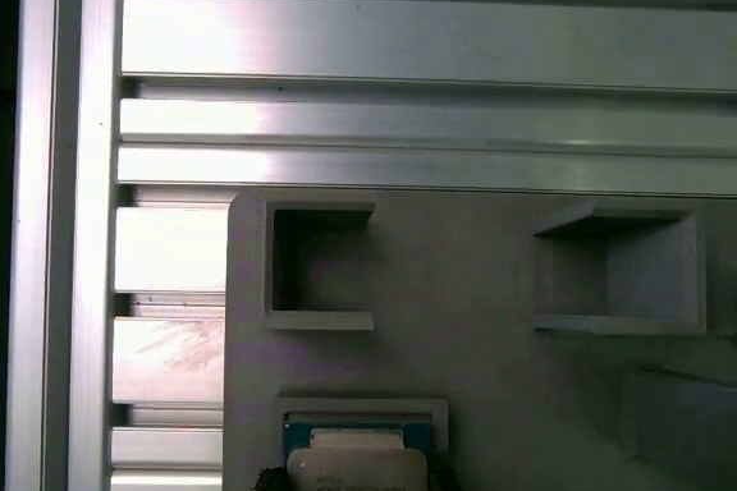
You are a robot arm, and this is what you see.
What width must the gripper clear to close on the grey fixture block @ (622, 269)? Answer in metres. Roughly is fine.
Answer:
Something like 0.05 metres.
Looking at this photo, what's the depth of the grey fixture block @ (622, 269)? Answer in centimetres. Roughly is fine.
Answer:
Estimated at 17 centimetres.
